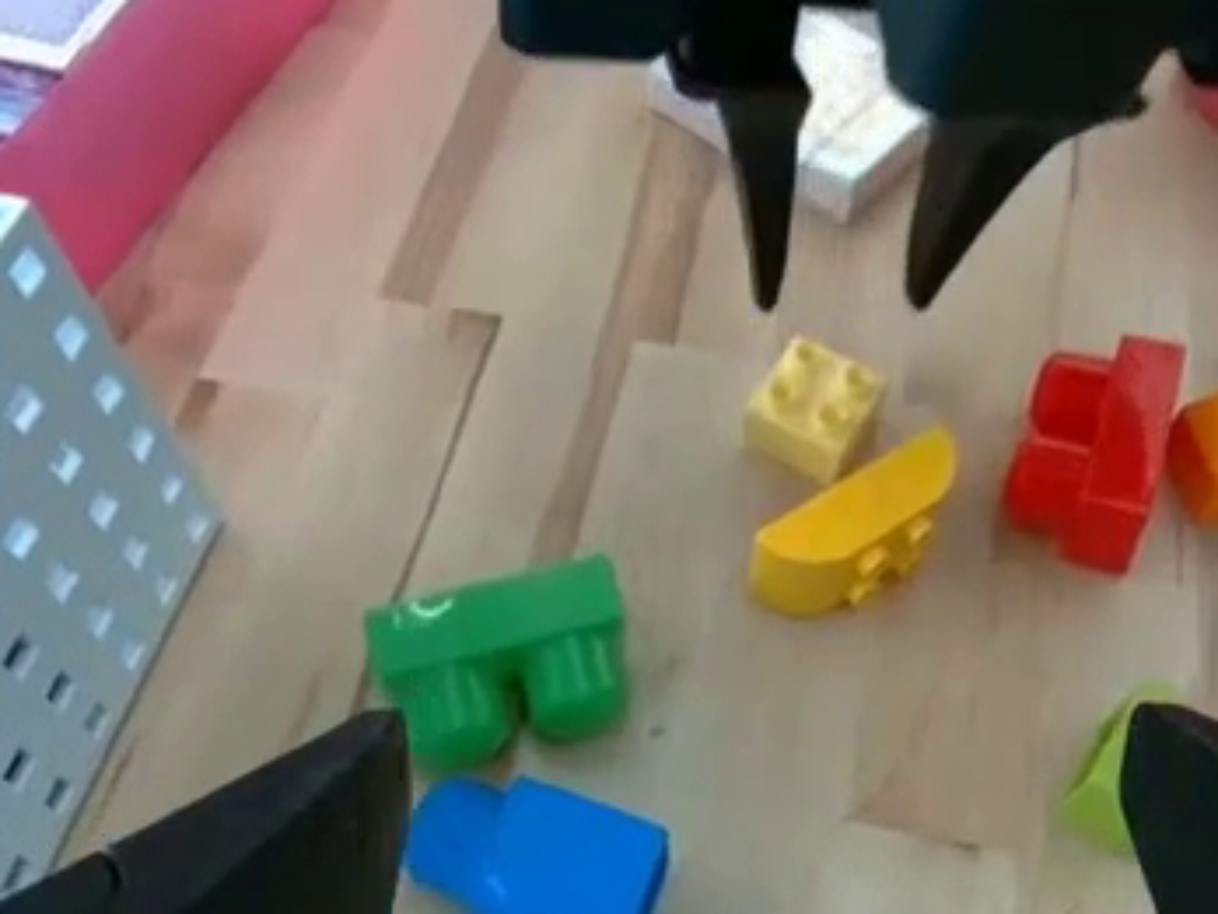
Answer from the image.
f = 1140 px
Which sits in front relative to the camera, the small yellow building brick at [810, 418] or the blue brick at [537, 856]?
blue brick
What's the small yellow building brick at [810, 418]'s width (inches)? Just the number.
1.4
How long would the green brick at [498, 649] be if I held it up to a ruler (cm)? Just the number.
5.9
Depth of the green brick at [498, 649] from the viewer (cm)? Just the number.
27.9
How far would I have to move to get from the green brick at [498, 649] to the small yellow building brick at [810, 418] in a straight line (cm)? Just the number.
11.5
